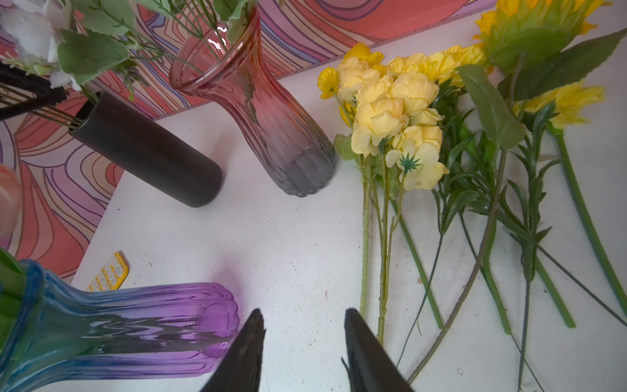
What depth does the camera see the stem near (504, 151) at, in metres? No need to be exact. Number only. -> 0.21
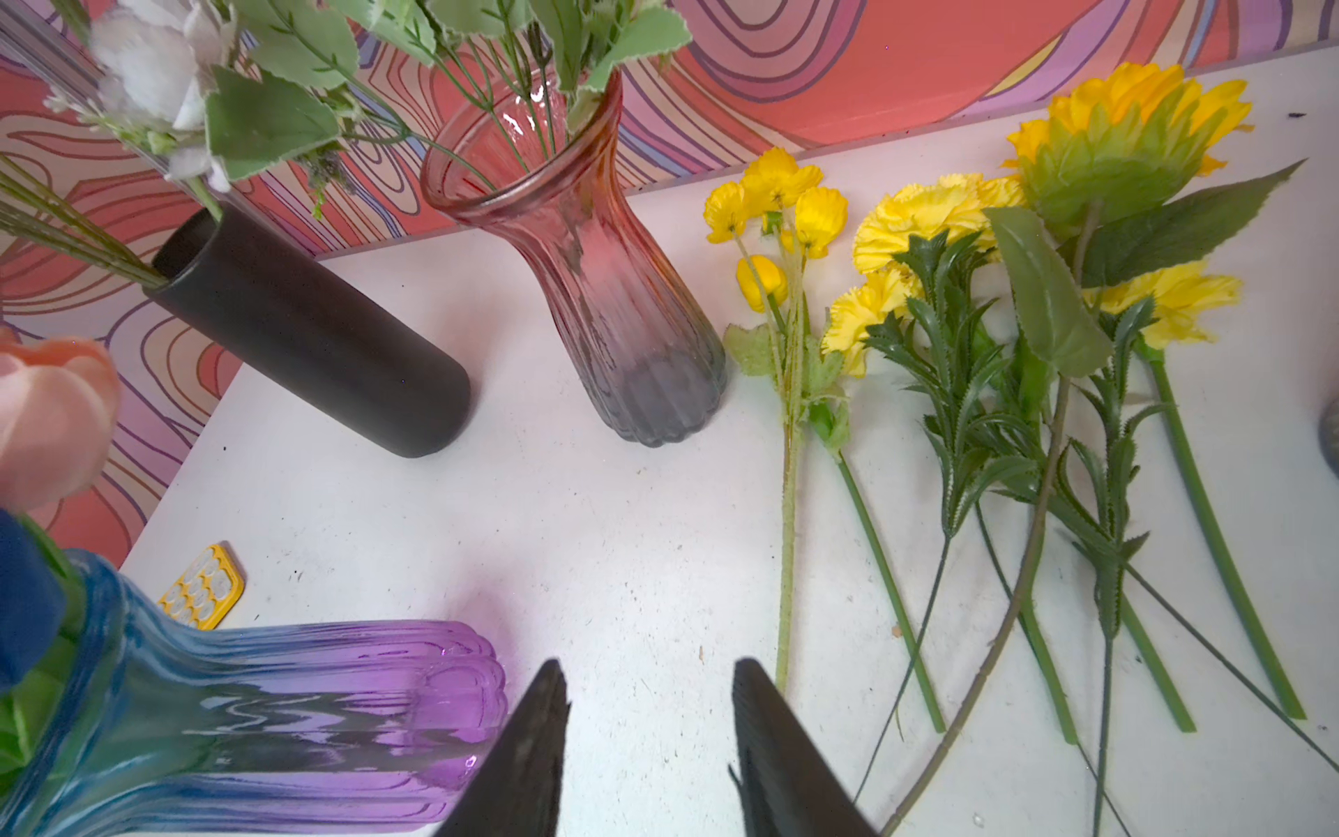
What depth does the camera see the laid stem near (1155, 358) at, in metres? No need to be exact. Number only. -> 0.26
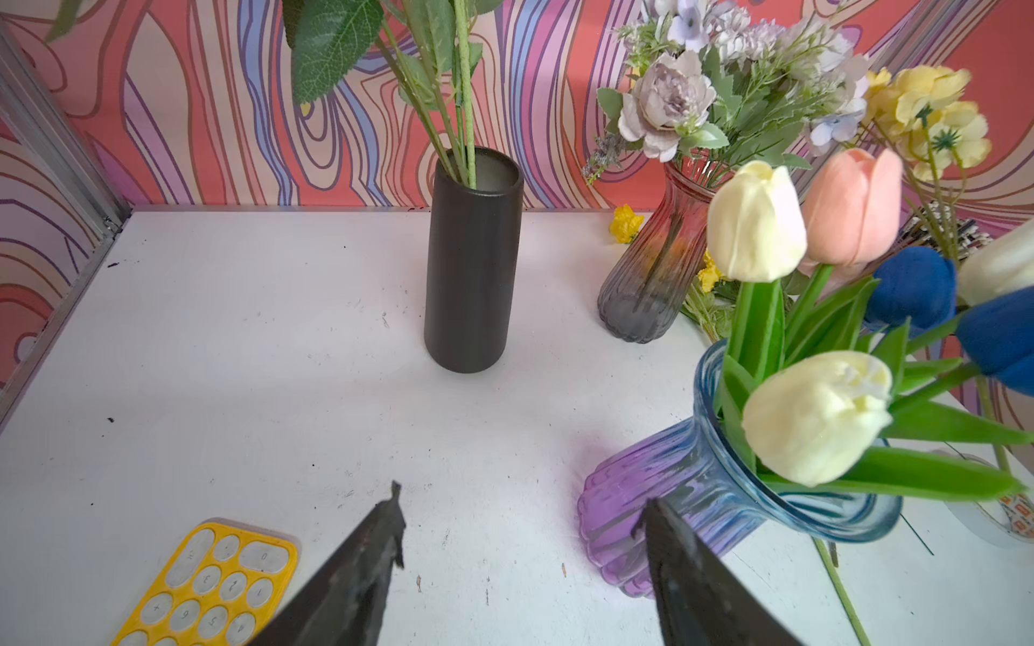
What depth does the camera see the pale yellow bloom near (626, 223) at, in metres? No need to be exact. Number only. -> 0.60
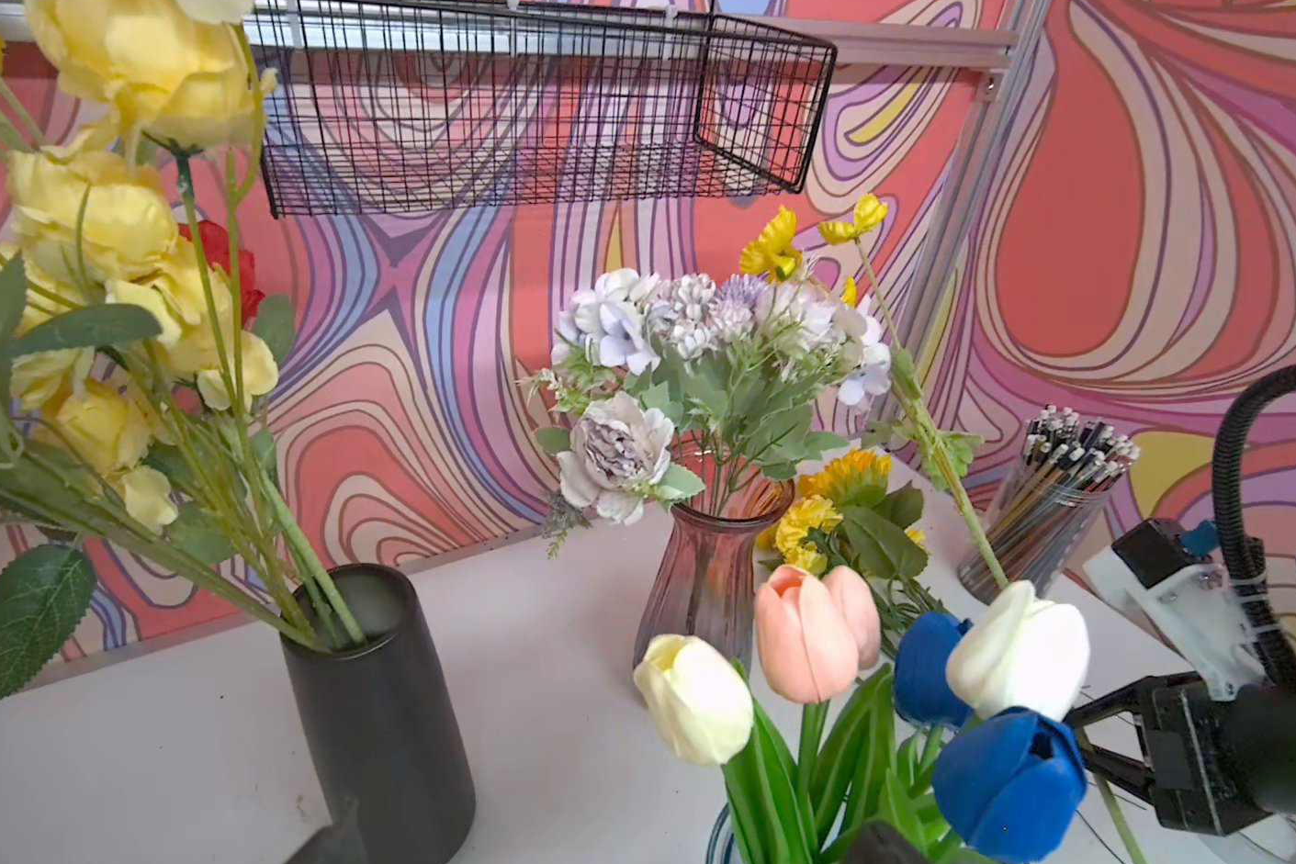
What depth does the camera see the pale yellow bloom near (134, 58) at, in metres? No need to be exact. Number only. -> 0.16
